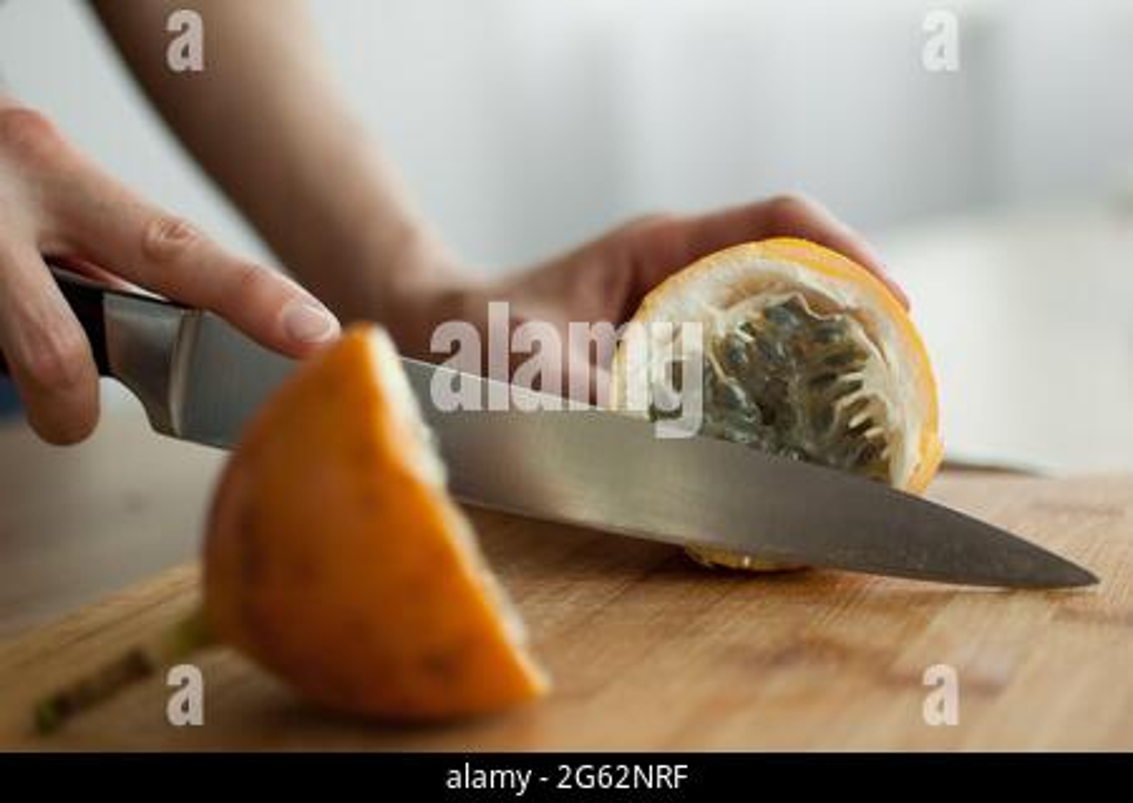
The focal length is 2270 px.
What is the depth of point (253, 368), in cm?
51.0
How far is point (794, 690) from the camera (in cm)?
45.5
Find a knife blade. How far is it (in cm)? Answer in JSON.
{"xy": [577, 461], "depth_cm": 52.0}
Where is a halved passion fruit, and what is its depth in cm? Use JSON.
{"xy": [794, 363], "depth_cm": 53.7}
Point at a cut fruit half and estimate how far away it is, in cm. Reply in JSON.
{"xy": [361, 550], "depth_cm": 41.5}
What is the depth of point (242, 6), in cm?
67.9
